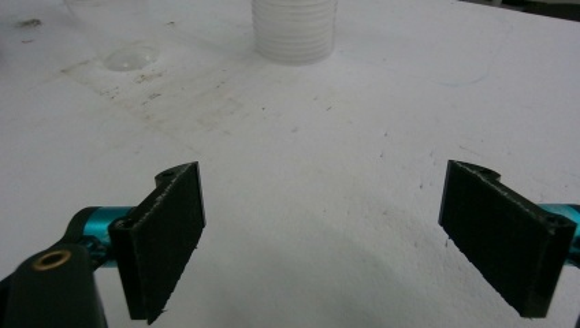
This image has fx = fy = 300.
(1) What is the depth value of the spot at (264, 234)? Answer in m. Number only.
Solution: 0.133
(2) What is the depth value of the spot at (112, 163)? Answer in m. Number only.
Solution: 0.168
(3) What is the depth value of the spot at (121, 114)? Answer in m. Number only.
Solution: 0.201
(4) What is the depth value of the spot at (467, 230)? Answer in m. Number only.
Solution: 0.087
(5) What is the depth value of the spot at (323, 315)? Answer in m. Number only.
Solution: 0.109
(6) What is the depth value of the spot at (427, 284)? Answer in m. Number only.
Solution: 0.116
